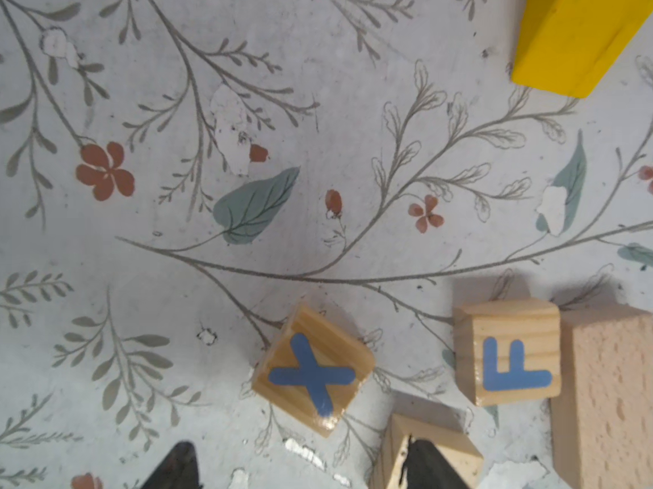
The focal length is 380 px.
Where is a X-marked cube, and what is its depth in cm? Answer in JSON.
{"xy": [314, 368], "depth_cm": 12.2}
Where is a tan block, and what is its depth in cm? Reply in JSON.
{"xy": [606, 441], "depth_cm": 13.2}
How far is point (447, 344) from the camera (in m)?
0.141
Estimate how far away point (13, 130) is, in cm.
12.4
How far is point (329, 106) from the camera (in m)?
0.130
